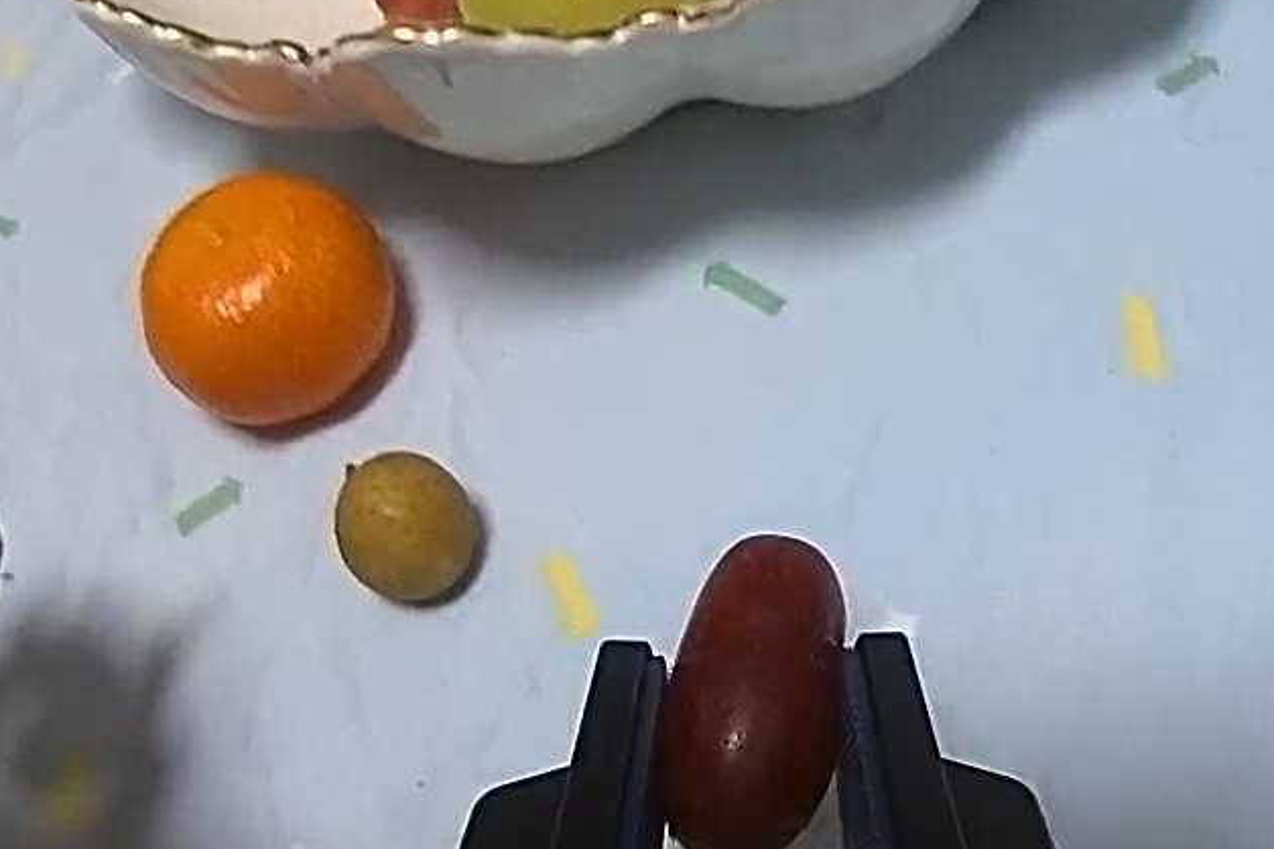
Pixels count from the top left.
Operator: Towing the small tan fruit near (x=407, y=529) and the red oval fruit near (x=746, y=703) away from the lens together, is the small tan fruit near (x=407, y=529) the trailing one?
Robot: no
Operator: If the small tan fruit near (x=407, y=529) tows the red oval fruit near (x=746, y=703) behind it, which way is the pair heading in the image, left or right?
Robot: left
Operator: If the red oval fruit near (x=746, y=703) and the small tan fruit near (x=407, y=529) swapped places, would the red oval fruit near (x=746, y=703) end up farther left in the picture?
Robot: yes
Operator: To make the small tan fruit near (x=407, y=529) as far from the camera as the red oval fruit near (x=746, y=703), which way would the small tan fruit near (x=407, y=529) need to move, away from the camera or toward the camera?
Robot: toward the camera
